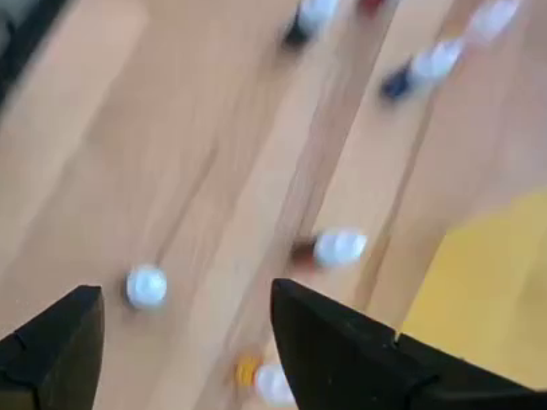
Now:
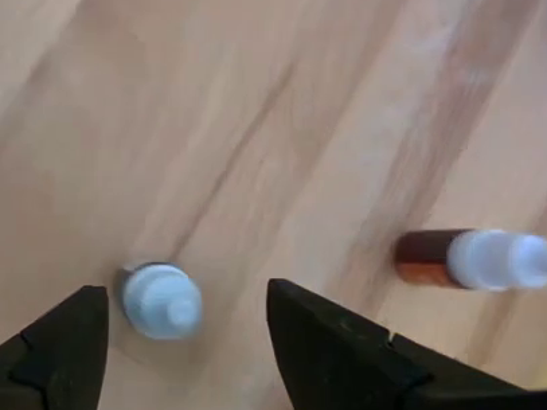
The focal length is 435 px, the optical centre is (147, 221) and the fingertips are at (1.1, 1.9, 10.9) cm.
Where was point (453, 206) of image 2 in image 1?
[328, 218]
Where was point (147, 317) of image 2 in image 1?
[141, 300]
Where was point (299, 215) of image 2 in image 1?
[229, 236]
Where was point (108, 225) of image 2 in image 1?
[114, 250]
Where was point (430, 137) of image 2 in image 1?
[306, 182]
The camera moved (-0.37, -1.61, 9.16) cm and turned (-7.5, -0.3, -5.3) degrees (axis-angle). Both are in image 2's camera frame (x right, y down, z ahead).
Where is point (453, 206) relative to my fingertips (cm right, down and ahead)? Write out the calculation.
Match in image 1: (328, 218)
Lens distortion: small
Without the rotation = (328, 218) rotated by (7.5, 0.3, 5.3) degrees = (334, 178)
Disparity in x = 334 - 453 = -119 px
Pixels from centre = 334 - 147 = 187 px
Depth = (focal length * move right - pixels from centre * move ahead) / disparity = (435 * (-0.37) - 187 * 9.16) / (-119) = (-160.95 - 1712.92) / (-119) = -1873.87 / (-119) = 15.7 cm
Right of the camera ≈ 11.2 cm
Down from the camera ≈ -0.5 cm
Offset = (right, down, depth) - fingertips = (11.2, -0.5, 15.7) - (1.1, 1.9, 10.9) = (10.1, -2.4, 4.8) cm
If I closed now, would that point be between the fingertips? no
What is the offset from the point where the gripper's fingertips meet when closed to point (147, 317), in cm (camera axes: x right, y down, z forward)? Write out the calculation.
Match in image 1: (141, 300)
Lens distortion: small
Without the rotation = (141, 300) rotated by (7.5, 0.3, 5.3) degrees = (139, 242)
Disparity in y = 242 - 317 = -75 px
Pixels from centre = 242 - 221 = 21 px
Depth = (focal length * move down - pixels from centre * move ahead) / disparity = (435 * (-1.61) - 21 * 9.16) / (-75) = (-700.35 - 192.36) / (-75) = -892.71 / (-75) = 11.9 cm
Right of the camera = (x - centre x) * depth / focal length = (147 - 147) * 11.9 / 435 = 0.0 cm
Down from the camera = (y - centre y) * depth / focal length = (317 - 221) * 11.9 / 435 = 2.6 cm
Offset = (right, down, depth) - fingertips = (0.0, 2.6, 11.9) - (1.1, 1.9, 10.9) = (-1.1, 0.7, 1.0) cm
If I closed now, would that point be between the fingertips? maybe
